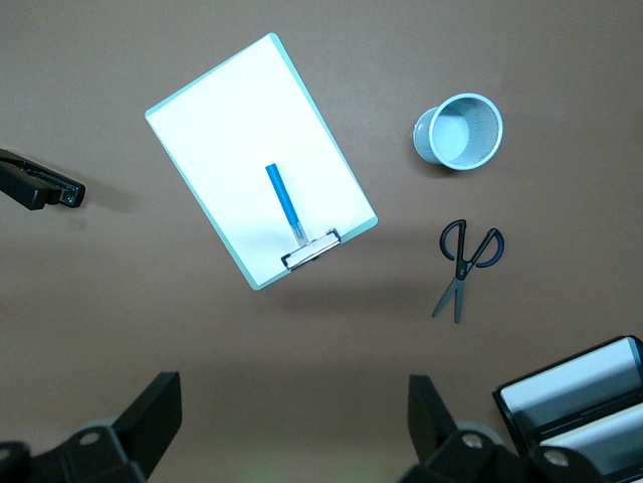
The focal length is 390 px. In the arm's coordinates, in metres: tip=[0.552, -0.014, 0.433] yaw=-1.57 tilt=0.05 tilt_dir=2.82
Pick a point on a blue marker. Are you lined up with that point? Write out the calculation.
Blue marker: pixel (279, 188)
Going straight down, the gripper lands at: (318, 235)
Offset right in the picture ≈ -0.055 m
Offset up in the picture ≈ 0.072 m
Picture right, in the arm's axes = (cos(yaw), sin(yaw)) = (cos(-1.57), sin(-1.57)) = (0.001, -1.000)
Picture up, in the arm's axes = (-sin(yaw), cos(yaw)) = (1.000, 0.001)
Move = offset right · picture right + offset up · picture up = -0.055 · (0.001, -1.000) + 0.072 · (1.000, 0.001) = (0.072, 0.055) m
Target = tip + move = (0.552, -0.014) + (0.072, 0.055) = (0.624, 0.041) m
Length of the move = √(0.072² + 0.055²) = 0.091 m
Lined up (within 0.02 m)? 0.091 ≥ 0.02, so no
